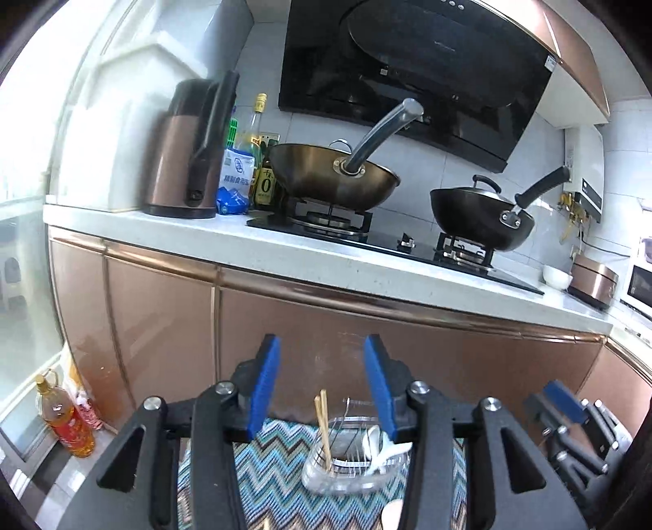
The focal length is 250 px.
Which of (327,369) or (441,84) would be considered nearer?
(327,369)

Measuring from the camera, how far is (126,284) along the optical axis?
1.139ft

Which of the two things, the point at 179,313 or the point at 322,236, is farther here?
the point at 322,236

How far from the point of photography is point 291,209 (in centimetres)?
70.5

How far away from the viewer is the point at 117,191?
0.31 m

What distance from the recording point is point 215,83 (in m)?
0.29

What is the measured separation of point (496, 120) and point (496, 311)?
0.72 m

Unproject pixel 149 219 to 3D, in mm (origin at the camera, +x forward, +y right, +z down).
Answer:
(314, -270, -86)

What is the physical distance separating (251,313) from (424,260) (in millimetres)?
307

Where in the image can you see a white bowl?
(558,277)

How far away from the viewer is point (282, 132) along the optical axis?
0.79 meters

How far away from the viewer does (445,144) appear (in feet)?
2.45

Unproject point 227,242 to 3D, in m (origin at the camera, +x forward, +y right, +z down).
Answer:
(0.320, -0.129, -0.043)

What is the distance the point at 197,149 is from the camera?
1.063 ft

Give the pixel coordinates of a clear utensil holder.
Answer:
(350, 469)

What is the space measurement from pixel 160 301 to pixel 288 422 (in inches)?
12.66

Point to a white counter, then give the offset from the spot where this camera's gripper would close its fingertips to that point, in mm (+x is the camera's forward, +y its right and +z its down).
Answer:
(326, 261), offset (195, 4, -52)

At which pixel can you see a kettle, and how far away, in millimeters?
(187, 150), 333 millimeters

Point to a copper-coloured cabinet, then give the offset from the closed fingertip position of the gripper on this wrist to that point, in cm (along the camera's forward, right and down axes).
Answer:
(326,325), offset (23.0, 0.5, 4.0)

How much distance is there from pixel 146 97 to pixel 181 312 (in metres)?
0.41

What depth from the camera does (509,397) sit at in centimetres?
43.0

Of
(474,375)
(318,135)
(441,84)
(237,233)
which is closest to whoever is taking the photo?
(237,233)

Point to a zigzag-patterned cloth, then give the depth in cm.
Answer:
(269,469), 30.7 cm
